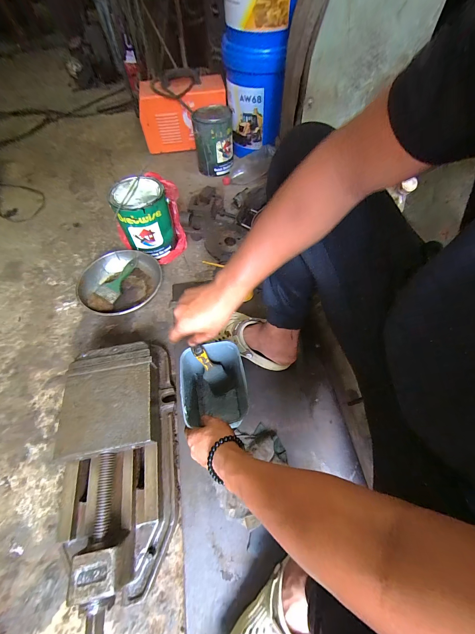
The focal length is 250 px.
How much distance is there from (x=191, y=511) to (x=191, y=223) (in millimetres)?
838

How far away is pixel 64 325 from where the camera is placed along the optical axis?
0.762m

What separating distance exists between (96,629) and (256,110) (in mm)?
1501

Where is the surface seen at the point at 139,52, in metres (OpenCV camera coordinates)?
(-0.579, -1.570, 1.462)

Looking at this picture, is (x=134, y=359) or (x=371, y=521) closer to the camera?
(x=371, y=521)

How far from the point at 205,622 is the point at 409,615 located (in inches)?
18.80

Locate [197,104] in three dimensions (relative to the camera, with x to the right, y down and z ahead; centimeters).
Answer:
(-19.4, -102.4, 119.1)

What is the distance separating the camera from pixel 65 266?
3.035 ft

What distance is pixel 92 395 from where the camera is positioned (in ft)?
1.691

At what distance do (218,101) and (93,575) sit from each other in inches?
65.42

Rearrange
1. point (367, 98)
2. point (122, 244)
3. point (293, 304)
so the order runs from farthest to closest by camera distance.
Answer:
point (122, 244) → point (367, 98) → point (293, 304)

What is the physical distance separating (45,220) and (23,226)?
87 millimetres

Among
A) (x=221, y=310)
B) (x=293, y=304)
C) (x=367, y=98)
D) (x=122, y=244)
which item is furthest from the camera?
(x=122, y=244)

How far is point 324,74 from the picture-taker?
61.5cm

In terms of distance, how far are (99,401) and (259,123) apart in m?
1.228

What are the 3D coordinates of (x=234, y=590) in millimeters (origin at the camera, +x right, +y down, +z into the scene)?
(-5, 488, 439)

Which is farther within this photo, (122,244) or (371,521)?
(122,244)

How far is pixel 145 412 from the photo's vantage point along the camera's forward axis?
0.490 meters

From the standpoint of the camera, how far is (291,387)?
2.049 ft

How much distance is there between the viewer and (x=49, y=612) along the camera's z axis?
44.3cm

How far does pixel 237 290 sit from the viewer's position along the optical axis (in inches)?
13.96

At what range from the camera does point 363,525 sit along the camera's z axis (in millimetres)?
180
